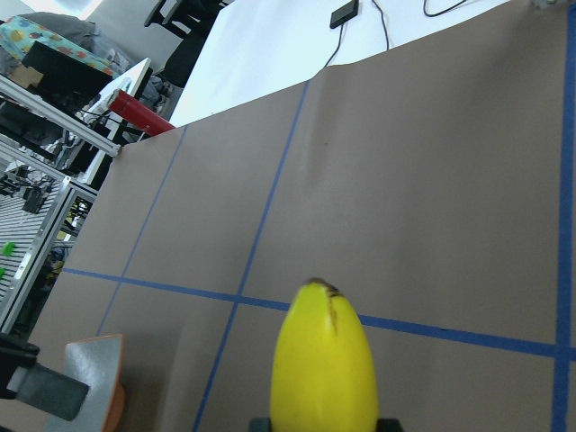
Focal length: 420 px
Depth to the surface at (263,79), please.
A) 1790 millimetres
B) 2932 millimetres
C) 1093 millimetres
C) 1093 millimetres
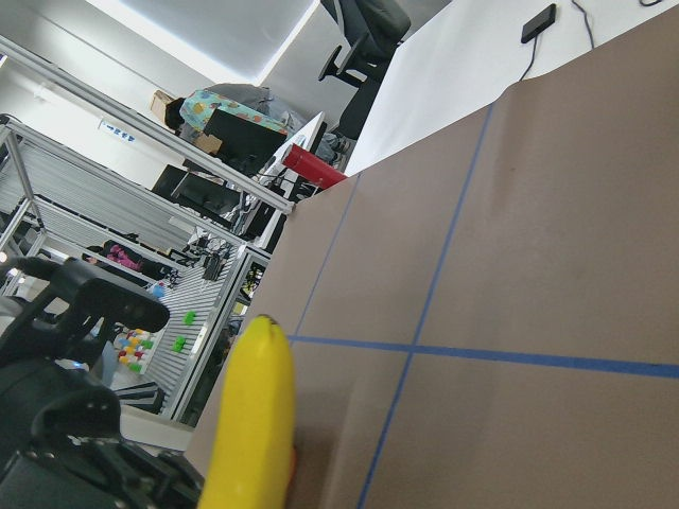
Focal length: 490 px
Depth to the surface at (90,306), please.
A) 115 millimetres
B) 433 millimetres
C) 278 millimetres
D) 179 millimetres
C) 278 millimetres
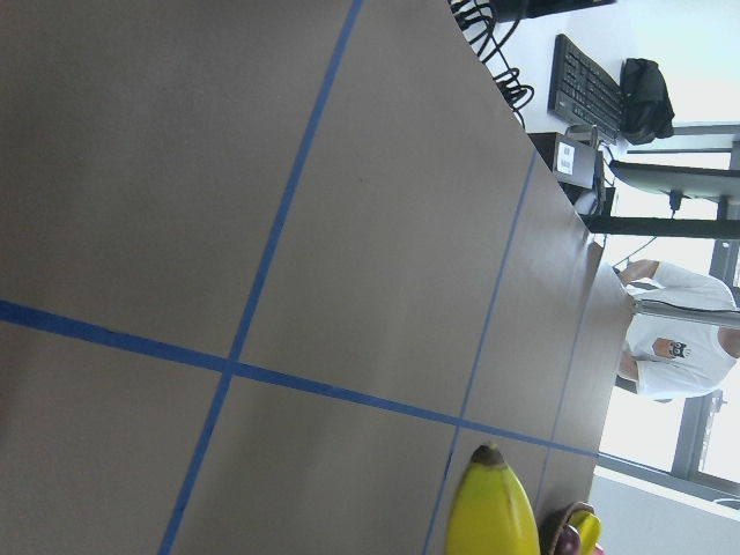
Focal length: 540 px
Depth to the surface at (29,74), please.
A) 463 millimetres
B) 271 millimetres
B) 271 millimetres
